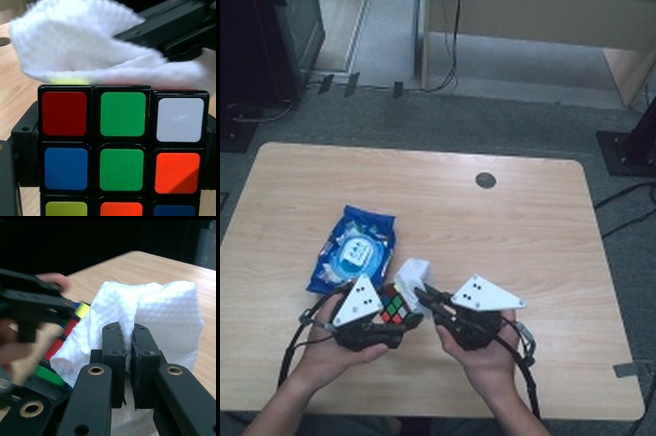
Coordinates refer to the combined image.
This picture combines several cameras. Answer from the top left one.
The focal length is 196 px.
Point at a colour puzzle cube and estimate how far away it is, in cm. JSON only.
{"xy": [121, 152], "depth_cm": 7.3}
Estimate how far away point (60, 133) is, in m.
0.074
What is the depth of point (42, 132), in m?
0.074
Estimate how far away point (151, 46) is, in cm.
8.6
